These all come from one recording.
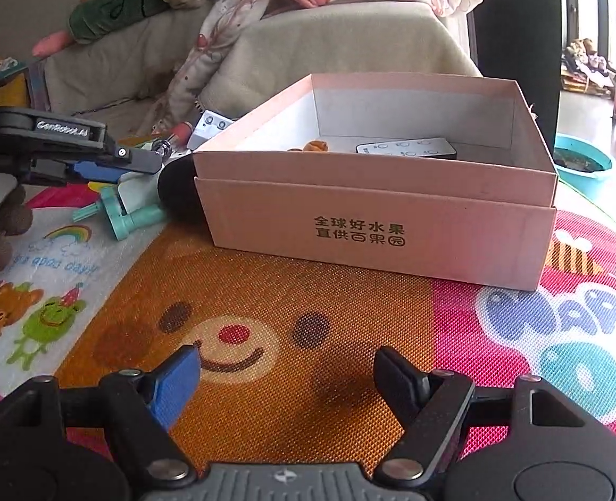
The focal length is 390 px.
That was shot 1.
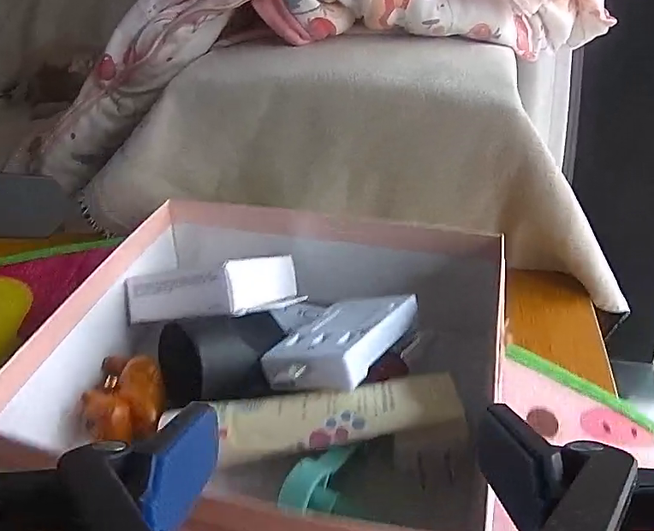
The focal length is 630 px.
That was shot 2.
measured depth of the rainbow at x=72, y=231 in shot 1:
30.8 centimeters
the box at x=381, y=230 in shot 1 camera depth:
20.3 centimeters
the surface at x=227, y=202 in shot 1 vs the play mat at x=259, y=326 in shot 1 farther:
The surface at x=227, y=202 in shot 1
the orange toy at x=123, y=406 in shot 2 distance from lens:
28.1 centimeters
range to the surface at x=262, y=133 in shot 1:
29.0 centimeters
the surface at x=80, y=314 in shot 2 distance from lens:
29.2 centimeters
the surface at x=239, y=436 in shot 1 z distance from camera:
14.7 centimeters
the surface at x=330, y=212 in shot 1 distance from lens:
20.8 centimeters
